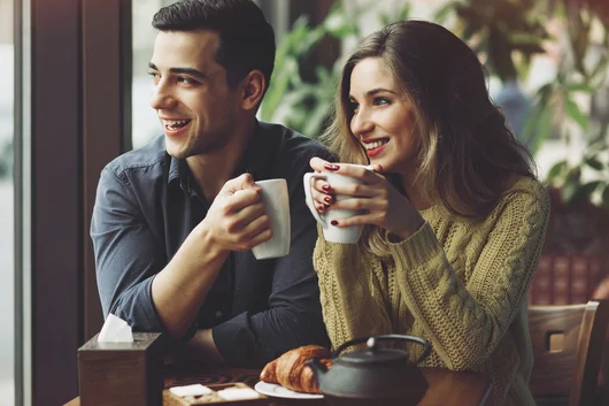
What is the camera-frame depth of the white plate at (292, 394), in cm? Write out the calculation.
Edge pixels: (255, 384), (322, 398)
Real span across the line of sight ≈ 8.1 cm
Span in the image = √((322 - 255)² + (398 - 384)²) = 68 px
Focal length ≈ 1760 px
Distance from the camera = focal length · real span / span in the image = 1760 · 8.1 / 68 = 209.6 cm
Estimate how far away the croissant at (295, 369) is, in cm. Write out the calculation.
Edge pixels: (264, 365), (330, 365)
Real span across the line of sight ≈ 7.8 cm
Span in the image = 330 - 264 = 66 px
Distance from the camera = focal length · real span / span in the image = 1760 · 7.8 / 66 = 208.0 cm
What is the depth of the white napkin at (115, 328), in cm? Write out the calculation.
Edge pixels: (97, 337), (133, 337)
Real span across the line of sight ≈ 4.1 cm
Span in the image = 133 - 97 = 36 px
Distance from the camera = focal length · real span / span in the image = 1760 · 4.1 / 36 = 200.4 cm
